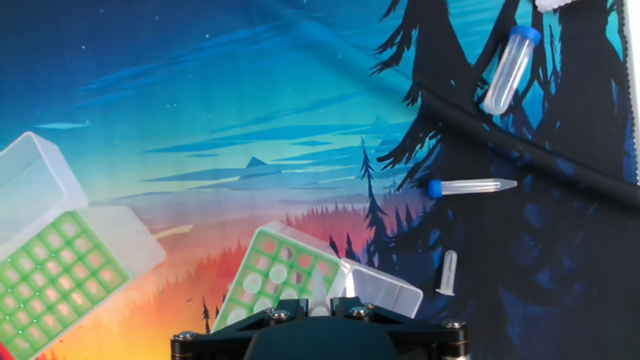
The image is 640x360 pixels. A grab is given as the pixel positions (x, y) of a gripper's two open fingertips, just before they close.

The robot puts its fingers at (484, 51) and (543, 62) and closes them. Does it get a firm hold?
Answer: Yes

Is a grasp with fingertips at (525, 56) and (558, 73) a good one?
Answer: No

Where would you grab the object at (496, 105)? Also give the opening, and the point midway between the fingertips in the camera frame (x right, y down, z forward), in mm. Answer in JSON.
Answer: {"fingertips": [[488, 63], [524, 79]], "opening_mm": 48, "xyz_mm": [222, -140, 551]}

